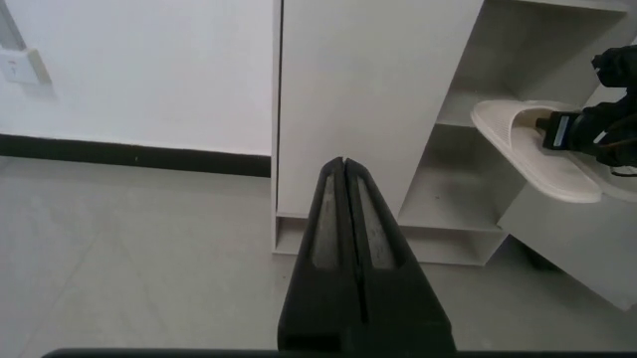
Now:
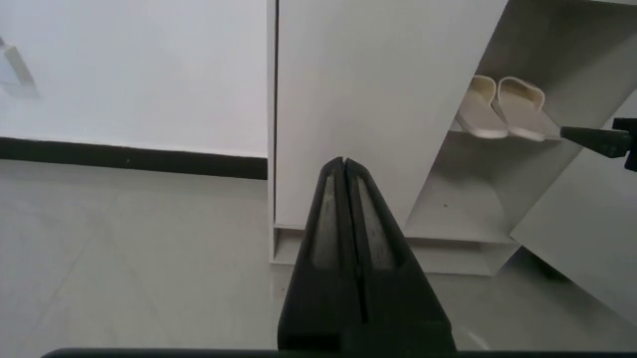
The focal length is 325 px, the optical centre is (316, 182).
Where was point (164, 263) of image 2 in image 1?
[172, 252]
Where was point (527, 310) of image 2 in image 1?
[515, 297]
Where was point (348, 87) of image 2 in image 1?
[345, 81]
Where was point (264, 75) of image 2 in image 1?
[266, 76]
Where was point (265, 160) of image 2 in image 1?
[268, 157]
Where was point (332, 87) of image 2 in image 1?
[331, 81]
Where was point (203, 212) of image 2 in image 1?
[208, 206]
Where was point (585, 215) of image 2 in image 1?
[563, 200]
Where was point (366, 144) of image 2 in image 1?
[361, 135]
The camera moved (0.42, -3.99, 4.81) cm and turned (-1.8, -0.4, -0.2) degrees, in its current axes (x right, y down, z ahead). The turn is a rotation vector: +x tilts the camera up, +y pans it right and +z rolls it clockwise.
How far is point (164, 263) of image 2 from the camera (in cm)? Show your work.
In image 1: (172, 252)
Lens distortion: small
With the camera's turn undone = (172, 252) rotated by (1.8, 0.4, 0.2) degrees = (175, 241)
Parallax in y = 241 - 263 = -22 px
Pixels from centre = 241 - 182 = 59 px
Depth = (focal length × move down - pixels from centre × move ahead) / parallax = (325 × (-3.99) - 59 × 4.81) / (-22) = (-1296.75 - 283.79) / (-22) = -1580.54 / (-22) = 71.8 cm
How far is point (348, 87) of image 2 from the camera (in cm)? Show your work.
In image 1: (345, 81)
Lens distortion: small
With the camera's turn undone = (345, 81) rotated by (1.8, 0.4, 0.2) degrees = (348, 70)
Parallax in y = 70 - 87 = -17 px
Pixels from centre = 70 - 182 = -112 px
Depth = (focal length × move down - pixels from centre × move ahead) / parallax = (325 × (-3.99) - (-112) × 4.81) / (-17) = (-1296.75 - (-538.72)) / (-17) = -758.03 / (-17) = 44.6 cm
